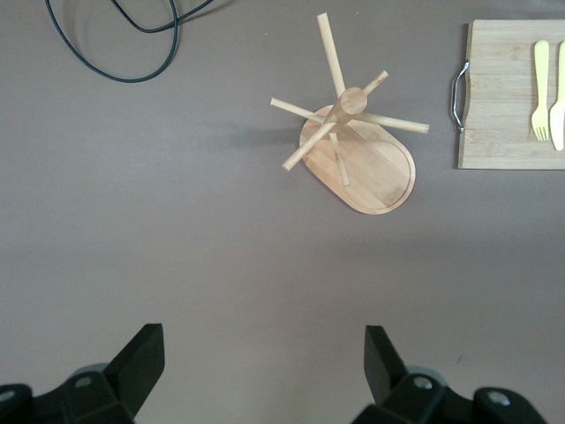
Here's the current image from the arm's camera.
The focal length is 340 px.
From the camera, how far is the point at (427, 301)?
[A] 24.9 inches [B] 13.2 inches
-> A
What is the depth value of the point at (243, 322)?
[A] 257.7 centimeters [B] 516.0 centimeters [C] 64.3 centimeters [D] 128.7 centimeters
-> C
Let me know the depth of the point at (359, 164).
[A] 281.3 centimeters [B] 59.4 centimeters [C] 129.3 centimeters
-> B
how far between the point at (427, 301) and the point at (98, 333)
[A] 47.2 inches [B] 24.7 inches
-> B
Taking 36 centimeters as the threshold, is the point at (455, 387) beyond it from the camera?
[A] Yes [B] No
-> A
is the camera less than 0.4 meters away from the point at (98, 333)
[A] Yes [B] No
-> B
